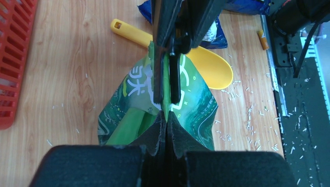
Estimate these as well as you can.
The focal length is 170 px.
What's the extra depth of the point at (292, 72) beyond the black spring clip located at (175, 81)? Use a full sentence. Along the optical axis, the point at (292, 72) lies beyond the black spring clip located at (175, 81) by 23.5 centimeters.
Say which is more distant from the camera: the point at (87, 124) or the point at (228, 8). Use a full sentence. Comparing the point at (87, 124) with the point at (228, 8), the object at greater depth is the point at (228, 8).
the depth at the point at (191, 78)? Use a full sentence. Looking through the camera, the point at (191, 78) is about 17.0 centimeters away.
Tell me if the point at (173, 30) is farther away than the point at (299, 129). no
